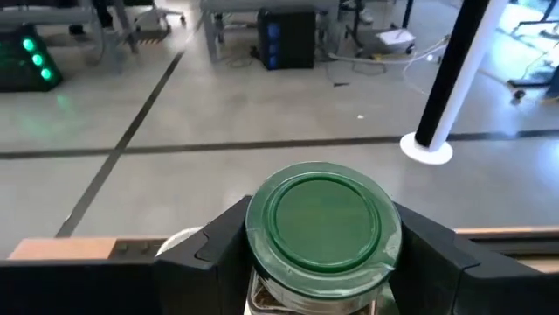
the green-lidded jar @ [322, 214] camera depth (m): 0.08
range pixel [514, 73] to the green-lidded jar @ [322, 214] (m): 3.25
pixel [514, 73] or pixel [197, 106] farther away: pixel [514, 73]
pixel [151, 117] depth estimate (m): 2.03
